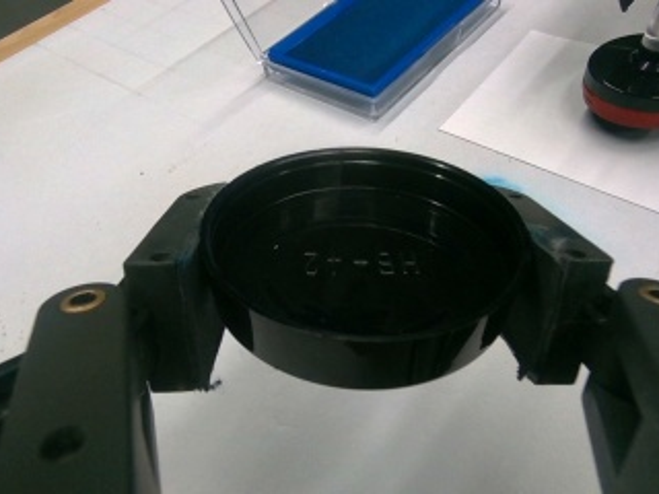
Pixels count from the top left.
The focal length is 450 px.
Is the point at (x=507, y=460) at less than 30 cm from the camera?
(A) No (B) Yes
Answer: B
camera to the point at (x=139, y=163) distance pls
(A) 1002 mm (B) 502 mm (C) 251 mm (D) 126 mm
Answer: C
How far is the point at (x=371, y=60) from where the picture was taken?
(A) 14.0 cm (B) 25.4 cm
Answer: B
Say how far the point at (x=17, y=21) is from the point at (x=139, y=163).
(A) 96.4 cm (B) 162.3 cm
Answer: B
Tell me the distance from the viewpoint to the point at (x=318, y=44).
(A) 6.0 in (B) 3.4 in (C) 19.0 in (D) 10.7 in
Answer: D
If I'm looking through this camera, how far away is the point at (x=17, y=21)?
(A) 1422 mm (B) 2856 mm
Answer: A
